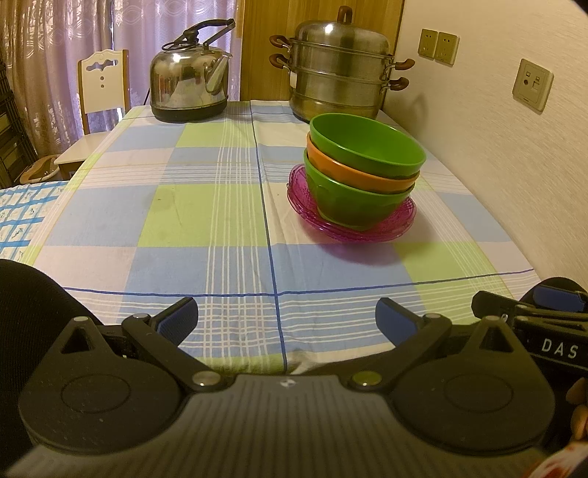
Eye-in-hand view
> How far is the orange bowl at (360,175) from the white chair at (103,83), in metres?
approx. 1.718 m
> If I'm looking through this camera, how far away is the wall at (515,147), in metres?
approx. 0.377 m
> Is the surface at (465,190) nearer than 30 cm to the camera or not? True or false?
false
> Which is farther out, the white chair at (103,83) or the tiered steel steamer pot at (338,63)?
the white chair
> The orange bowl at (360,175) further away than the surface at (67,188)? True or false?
false
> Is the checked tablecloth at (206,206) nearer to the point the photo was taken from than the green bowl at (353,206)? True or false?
false
